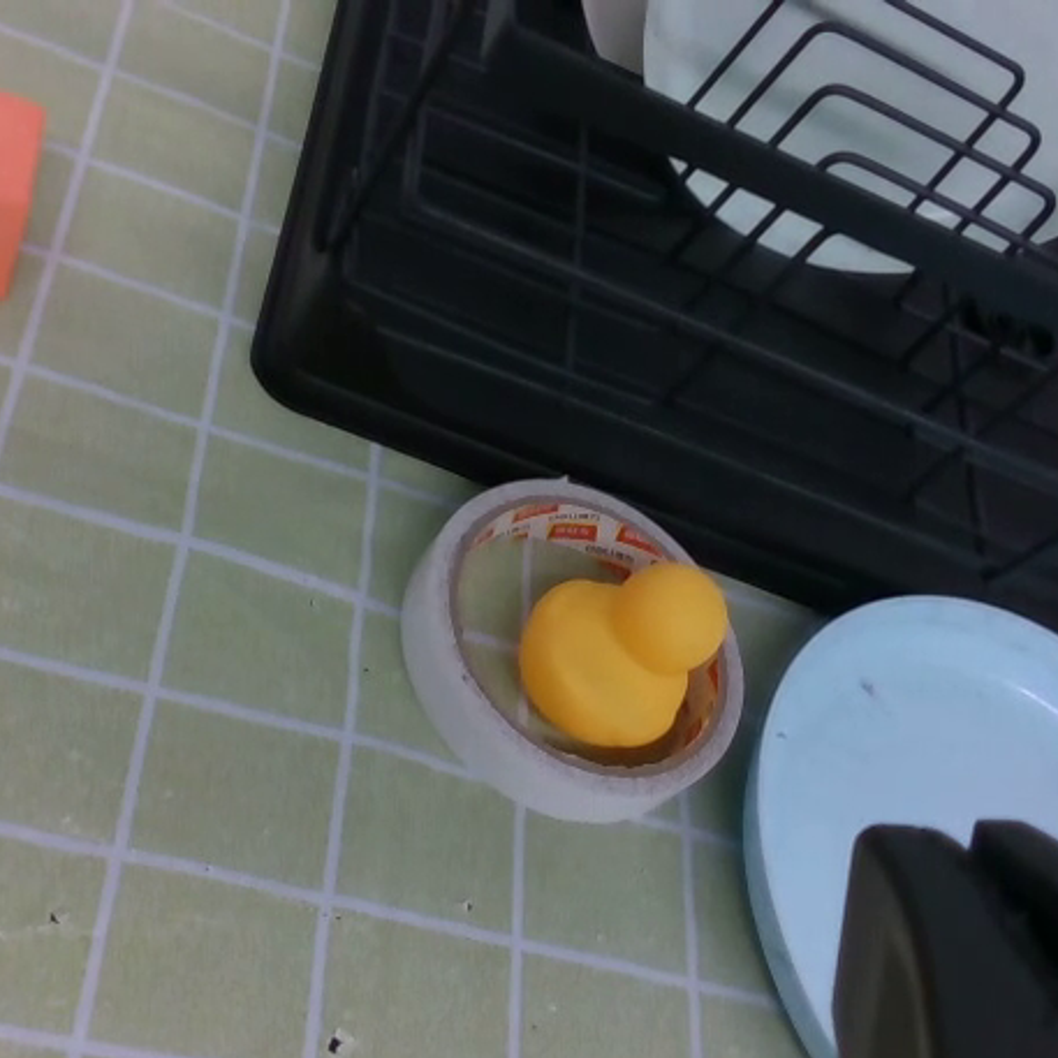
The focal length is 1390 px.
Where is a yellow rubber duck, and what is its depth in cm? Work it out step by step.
Location: (610, 654)
Opposite edges: (563, 729), (667, 563)
Apparent span = √((667 − 563)² + (729 − 563)²) = 196 px
Physical span ≈ 5.0 cm
Distance = focal length × physical span ÷ apparent span = 1390 × 5.0 ÷ 196 = 35.5 cm
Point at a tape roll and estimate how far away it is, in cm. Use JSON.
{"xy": [480, 716], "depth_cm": 33.8}
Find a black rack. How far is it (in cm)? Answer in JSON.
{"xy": [505, 290], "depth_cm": 41.1}
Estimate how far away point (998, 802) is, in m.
0.414
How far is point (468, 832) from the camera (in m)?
0.338
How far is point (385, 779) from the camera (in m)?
0.336
